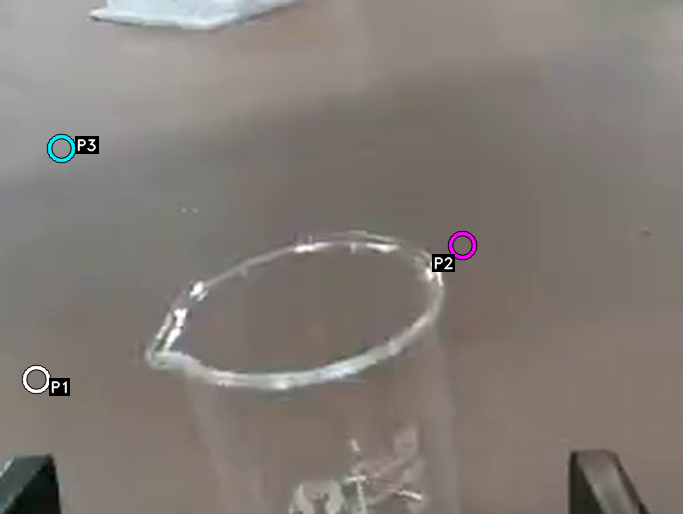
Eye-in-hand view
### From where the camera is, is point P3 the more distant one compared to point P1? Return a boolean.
true

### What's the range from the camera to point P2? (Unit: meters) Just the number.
0.290

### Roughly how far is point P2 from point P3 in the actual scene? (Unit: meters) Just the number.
0.272

